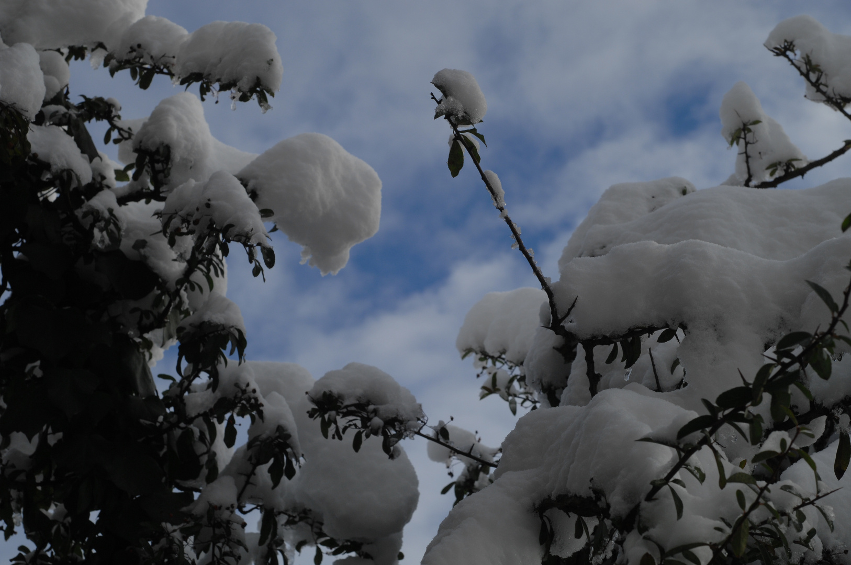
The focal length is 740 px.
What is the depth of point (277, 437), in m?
0.930
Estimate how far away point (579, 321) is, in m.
0.594
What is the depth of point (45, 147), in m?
0.933
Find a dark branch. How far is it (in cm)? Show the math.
Position in the image: (457, 449)
Opposite edges: (414, 431), (495, 466)
Apparent size = √((495 − 414)² + (466 − 431)²) = 88 px
Real size ≈ 9.6 cm
Depth = focal length × real size ÷ apparent size = 740 × 9.6 ÷ 88 = 80.7 cm
